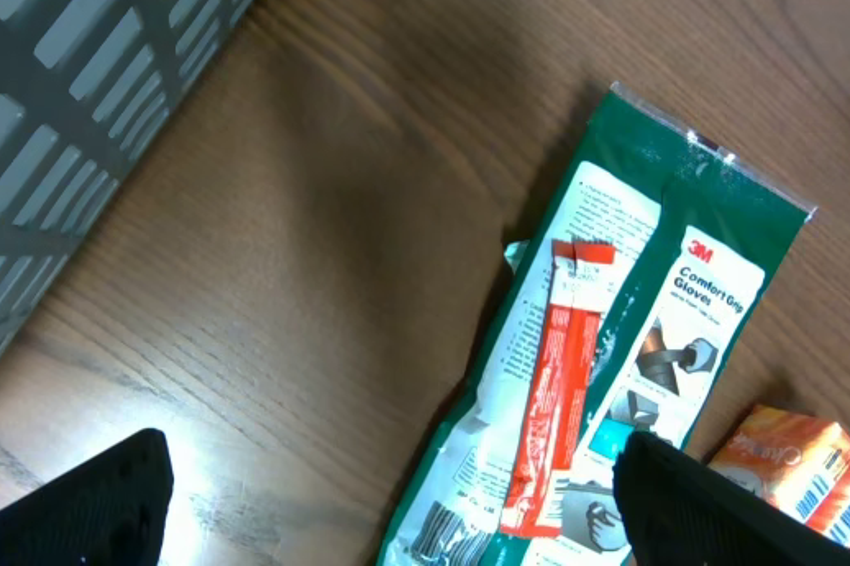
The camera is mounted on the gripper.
1. The orange box located at (804, 465) — how far ahead of the fingertips along the approach axis?
Still 13.7 cm.
2. Check whether the packet located at (607, 327) sits less than 40 cm away from the jaw tips. True or false?
true
3. Is the orange box located at (804, 465) left or right of the gripper, and by how much?
22.2 cm right.
